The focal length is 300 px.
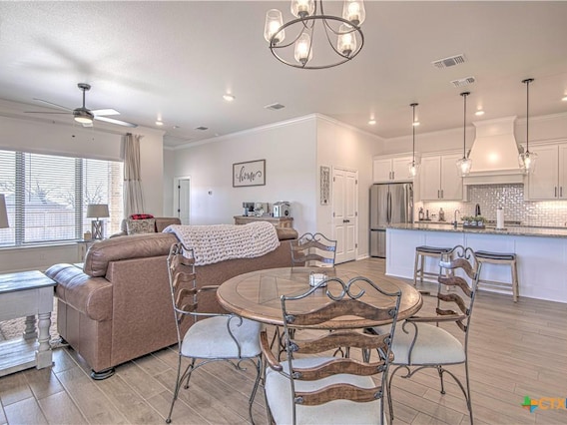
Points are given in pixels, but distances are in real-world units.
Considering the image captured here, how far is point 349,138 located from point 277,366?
6163 mm

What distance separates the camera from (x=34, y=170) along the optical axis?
18.6ft

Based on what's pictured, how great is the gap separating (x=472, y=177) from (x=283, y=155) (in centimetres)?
396

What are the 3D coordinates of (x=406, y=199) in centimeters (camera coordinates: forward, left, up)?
(663, -273, 30)

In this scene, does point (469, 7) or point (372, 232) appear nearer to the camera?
point (469, 7)

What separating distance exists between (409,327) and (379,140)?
6676 mm

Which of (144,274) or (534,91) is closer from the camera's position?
(144,274)

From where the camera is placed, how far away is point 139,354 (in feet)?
7.72

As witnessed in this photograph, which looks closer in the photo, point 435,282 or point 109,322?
point 109,322

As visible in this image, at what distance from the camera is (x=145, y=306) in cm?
234

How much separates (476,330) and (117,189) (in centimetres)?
698

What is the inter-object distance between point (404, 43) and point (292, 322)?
10.9 feet

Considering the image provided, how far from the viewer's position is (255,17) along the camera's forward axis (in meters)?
2.85

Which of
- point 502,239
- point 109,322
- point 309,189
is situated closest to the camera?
point 109,322

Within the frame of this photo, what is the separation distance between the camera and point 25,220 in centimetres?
554

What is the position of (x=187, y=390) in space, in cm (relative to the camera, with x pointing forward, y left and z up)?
(205, 65, -121)

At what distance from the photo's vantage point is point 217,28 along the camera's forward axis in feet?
9.90

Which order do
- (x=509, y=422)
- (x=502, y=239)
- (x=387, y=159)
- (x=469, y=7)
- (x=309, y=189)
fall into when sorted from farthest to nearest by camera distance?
(x=387, y=159) → (x=309, y=189) → (x=502, y=239) → (x=469, y=7) → (x=509, y=422)

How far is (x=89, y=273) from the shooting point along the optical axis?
2.24 meters

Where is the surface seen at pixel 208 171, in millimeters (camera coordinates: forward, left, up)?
(8249, 2057, 1134)

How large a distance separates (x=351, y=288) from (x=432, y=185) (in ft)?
18.8

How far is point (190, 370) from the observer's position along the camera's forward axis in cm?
196

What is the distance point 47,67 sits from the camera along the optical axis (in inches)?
155
